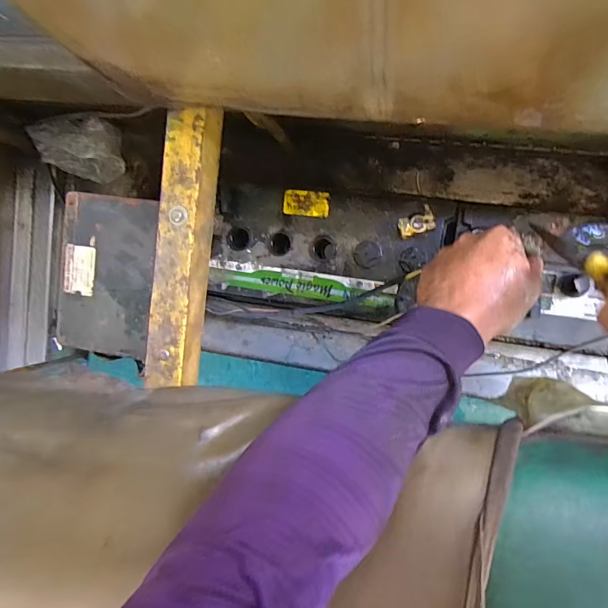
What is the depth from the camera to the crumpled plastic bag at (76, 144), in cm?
61.4
